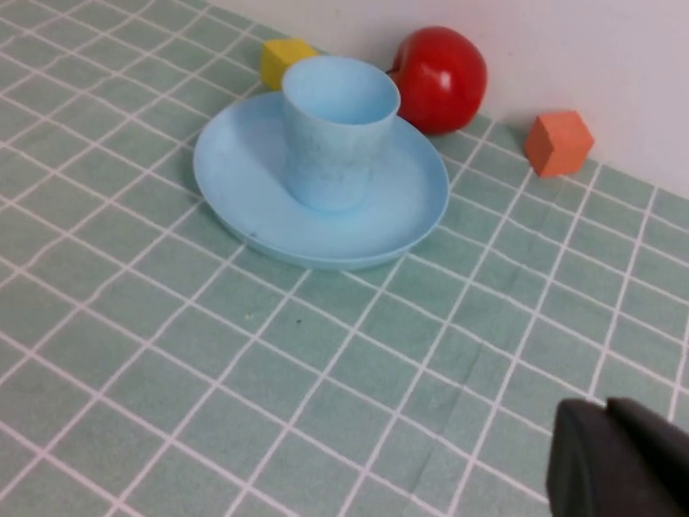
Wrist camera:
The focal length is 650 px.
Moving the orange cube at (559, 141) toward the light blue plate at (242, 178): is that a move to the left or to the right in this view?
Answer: left
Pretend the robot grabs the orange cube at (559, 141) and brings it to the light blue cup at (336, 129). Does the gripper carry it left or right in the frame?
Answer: left
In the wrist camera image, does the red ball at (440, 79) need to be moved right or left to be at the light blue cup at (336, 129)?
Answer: left
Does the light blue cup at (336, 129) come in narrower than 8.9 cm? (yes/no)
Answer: yes
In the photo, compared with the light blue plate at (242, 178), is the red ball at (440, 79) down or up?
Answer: up
